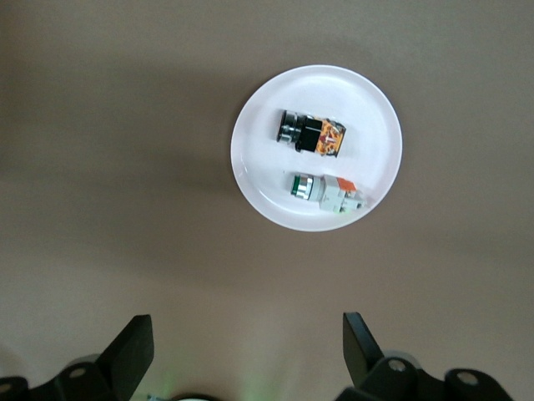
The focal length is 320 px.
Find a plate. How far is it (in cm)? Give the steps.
Location: (375, 117)
Endpoints: (230, 148), (402, 148)
Span in the image = 402 − 230 = 172 px
Physical span ≈ 18.6 cm
Depth = focal length × physical span / span in the image = 320 × 18.6 / 172 = 34.6 cm
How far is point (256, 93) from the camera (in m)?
0.332
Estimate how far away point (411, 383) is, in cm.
9.6
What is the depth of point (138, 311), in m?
0.477
